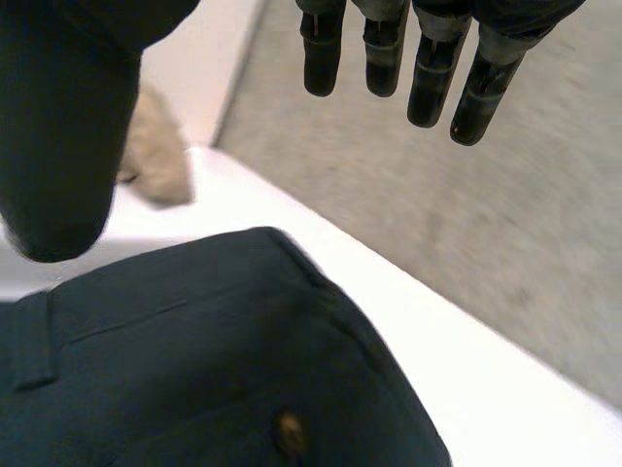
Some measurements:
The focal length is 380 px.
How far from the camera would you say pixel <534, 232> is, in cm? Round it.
59
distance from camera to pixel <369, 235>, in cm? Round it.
76
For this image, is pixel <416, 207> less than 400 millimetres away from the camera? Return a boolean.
False
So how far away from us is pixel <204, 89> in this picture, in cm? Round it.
90
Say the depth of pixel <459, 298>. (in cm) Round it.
66
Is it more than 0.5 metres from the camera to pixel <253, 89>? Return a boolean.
True
